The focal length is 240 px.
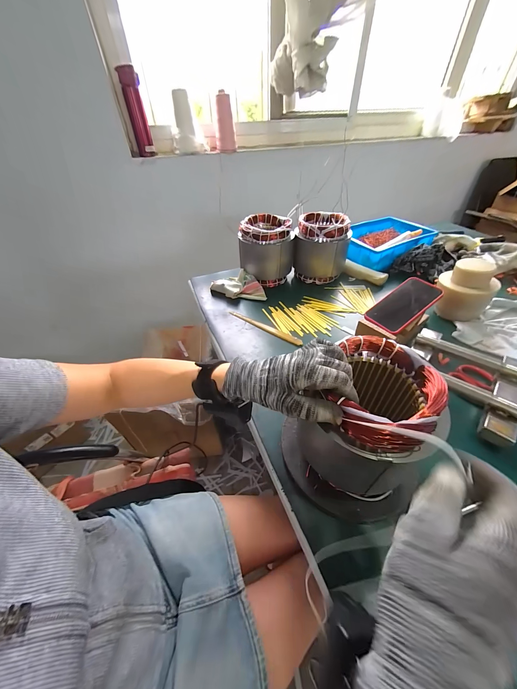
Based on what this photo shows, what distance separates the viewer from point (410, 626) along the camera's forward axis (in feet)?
0.40

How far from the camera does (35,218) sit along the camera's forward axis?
1689 mm

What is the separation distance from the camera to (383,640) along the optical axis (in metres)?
0.13

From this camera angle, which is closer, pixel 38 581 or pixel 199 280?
pixel 38 581

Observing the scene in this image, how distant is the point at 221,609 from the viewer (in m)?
0.37

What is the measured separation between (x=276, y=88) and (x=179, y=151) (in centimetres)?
41.0

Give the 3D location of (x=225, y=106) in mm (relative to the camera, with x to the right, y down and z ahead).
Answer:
(-108, -789, 810)

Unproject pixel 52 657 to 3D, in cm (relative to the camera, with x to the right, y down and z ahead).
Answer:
(-14.4, 21.9, 17.1)

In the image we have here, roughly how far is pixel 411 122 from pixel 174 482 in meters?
1.70

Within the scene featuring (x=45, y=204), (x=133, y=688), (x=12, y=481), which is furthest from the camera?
(x=45, y=204)

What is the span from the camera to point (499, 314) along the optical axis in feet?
1.92

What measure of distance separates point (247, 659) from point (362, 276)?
0.81 meters

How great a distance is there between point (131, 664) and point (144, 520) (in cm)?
17.9

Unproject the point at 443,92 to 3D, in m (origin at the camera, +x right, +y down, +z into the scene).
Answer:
(0.826, -1.126, 1.094)

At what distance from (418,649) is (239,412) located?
239 mm

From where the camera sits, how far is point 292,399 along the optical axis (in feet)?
0.83

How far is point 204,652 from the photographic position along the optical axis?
331mm

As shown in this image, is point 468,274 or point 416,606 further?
point 468,274

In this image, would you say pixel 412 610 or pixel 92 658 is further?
pixel 92 658

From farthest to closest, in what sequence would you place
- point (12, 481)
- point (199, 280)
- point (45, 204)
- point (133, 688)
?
point (45, 204)
point (199, 280)
point (133, 688)
point (12, 481)

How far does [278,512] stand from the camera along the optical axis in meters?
0.50

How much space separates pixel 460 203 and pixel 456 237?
2.940 feet

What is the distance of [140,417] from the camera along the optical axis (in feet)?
2.79
